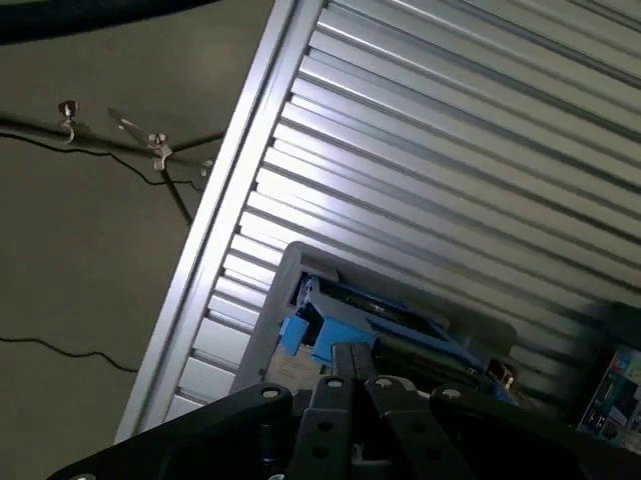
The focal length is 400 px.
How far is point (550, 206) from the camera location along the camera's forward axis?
0.339 meters

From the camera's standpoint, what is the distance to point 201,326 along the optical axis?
0.351 meters

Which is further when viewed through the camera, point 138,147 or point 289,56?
point 138,147

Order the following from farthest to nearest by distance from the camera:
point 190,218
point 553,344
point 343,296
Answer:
point 190,218, point 553,344, point 343,296

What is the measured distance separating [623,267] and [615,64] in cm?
17.3

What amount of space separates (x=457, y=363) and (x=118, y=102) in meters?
1.270

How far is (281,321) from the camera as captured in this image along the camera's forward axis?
33.9 centimetres

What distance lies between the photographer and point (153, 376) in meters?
0.356

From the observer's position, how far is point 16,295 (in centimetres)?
121.7

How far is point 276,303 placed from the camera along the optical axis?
0.341m

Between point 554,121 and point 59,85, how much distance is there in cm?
134.9

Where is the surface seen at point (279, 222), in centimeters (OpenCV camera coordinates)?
(-3.5, -1.9, 34.1)

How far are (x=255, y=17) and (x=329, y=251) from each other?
1045mm

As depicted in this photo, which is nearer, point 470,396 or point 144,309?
point 470,396

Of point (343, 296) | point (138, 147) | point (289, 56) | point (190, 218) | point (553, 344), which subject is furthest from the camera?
point (190, 218)

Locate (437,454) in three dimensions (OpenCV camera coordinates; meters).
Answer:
(0.023, 0.041, 0.076)

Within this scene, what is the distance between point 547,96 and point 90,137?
61.1 cm

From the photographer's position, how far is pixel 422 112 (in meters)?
0.330

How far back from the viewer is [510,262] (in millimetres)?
344

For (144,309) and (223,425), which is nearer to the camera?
(223,425)

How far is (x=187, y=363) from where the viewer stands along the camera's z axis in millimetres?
354

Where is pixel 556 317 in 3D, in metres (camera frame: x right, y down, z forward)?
(0.212, 0.066, 0.350)

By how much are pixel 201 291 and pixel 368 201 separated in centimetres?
16.5
